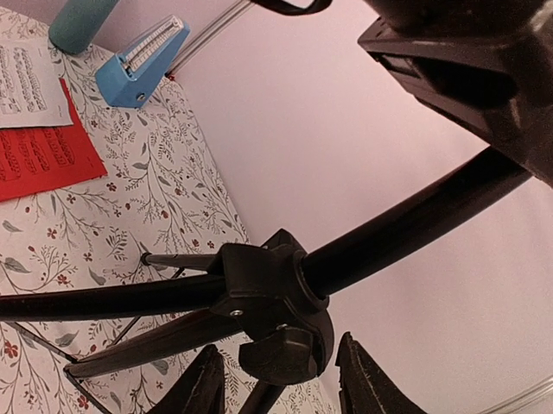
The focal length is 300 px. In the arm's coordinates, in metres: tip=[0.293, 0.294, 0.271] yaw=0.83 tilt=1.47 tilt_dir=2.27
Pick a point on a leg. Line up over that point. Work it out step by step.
Leg: at (194, 329)
Going straight down, the gripper lands at: (64, 403)
Gap right in the image ≈ -0.006 m, after correcting for the viewing angle (in raw pixels, the point is right of the landing spot)
Gap up in the image ≈ 0.026 m
Image right, in the arm's axes = (cos(yaw), sin(yaw)) = (cos(0.83), sin(0.83)) = (0.675, 0.738)
Image up, in the arm's axes = (-sin(yaw), cos(yaw)) = (-0.738, 0.675)
Move = gap right × image right + gap up × image up = -0.006 × (0.675, 0.738) + 0.026 × (-0.738, 0.675) = (-0.023, 0.013) m
New position = tip + move = (0.293, 0.294) + (-0.023, 0.013) = (0.270, 0.307) m
Distance to move = √((-0.023)² + 0.013²) = 0.026 m
Lined up to begin with (within 0.02 m)? 0.026 ≥ 0.02, so no
